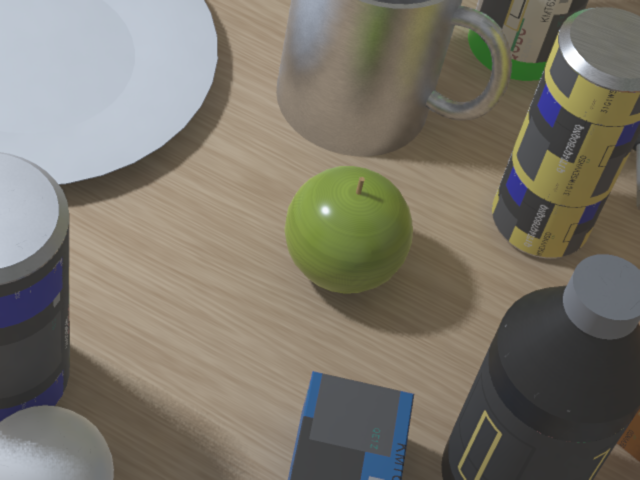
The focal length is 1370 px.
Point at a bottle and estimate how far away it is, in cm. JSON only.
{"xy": [554, 381], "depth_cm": 52.5}
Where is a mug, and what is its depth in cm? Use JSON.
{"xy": [377, 70], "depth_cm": 68.2}
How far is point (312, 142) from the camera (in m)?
0.735
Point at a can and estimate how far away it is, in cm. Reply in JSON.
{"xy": [573, 135], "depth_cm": 63.4}
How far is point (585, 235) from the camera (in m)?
0.702
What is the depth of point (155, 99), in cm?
72.4
